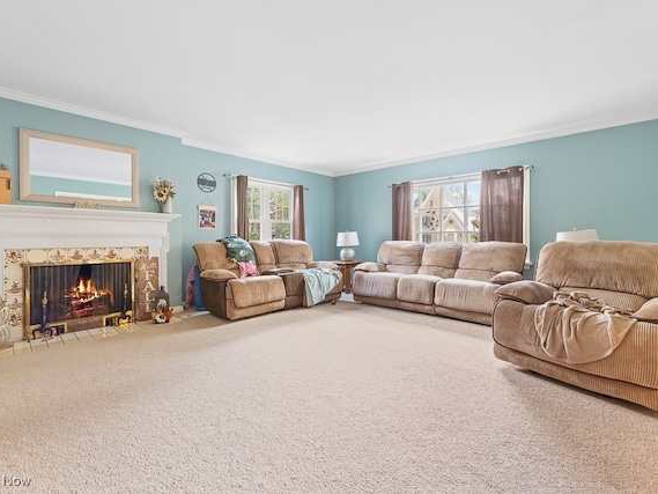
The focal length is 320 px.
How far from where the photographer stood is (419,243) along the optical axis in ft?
17.0

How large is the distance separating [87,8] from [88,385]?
250cm

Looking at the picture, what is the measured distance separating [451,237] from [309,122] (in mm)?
3082

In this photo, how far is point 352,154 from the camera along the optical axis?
224 inches

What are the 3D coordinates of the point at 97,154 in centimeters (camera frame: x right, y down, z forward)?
(-277, -111, 397)

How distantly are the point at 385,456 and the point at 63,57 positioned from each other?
146 inches

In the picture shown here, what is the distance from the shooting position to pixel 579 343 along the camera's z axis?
2008 millimetres

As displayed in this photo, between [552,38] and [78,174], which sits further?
[78,174]

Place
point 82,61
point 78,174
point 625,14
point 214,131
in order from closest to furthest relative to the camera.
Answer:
point 625,14 < point 82,61 < point 78,174 < point 214,131

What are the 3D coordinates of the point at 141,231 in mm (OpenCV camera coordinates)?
(-2413, -195, 4256)

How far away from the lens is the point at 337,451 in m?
1.53

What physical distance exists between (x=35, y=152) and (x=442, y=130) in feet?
15.8

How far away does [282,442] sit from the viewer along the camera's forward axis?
5.29 ft

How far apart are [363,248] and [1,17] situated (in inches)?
218

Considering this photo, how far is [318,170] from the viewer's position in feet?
22.4

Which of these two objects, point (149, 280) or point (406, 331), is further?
point (149, 280)

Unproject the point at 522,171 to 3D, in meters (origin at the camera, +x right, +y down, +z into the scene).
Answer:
(2.78, -1.08, 4.59)

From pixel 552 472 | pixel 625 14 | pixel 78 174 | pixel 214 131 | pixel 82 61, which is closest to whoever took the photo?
pixel 552 472

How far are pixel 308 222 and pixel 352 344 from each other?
3884 mm

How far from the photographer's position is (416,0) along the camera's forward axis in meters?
1.99

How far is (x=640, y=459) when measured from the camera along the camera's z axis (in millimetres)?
1453

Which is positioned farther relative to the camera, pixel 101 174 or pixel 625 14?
pixel 101 174

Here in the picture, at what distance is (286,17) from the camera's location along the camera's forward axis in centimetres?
219
